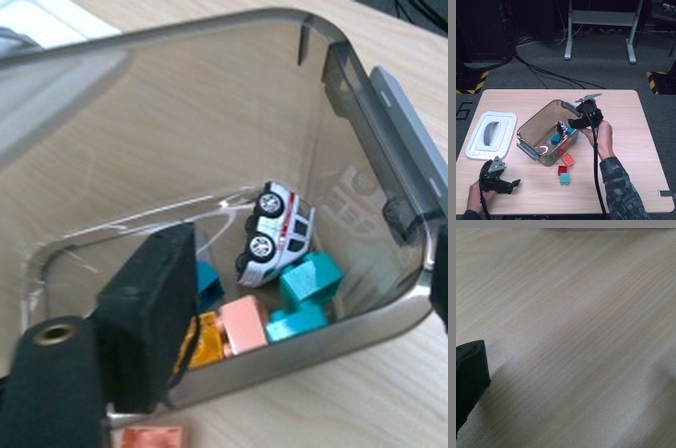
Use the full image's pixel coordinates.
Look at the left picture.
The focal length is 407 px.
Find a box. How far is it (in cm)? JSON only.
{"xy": [370, 94], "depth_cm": 17.6}
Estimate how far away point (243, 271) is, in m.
0.235
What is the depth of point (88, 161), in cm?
24.5
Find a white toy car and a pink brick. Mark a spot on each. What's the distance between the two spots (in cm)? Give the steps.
White toy car: pixel (277, 230), depth ≈ 23.8 cm
Pink brick: pixel (243, 324), depth ≈ 22.0 cm
Difference in the image plane ≈ 5.3 cm
Depth difference = 23.8 − 22.0 = 1.8 cm
Distance = √(difference in the image plane² + depth difference²) = √(5.3² + 1.8²) = 5.6 cm
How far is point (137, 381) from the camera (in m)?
0.070
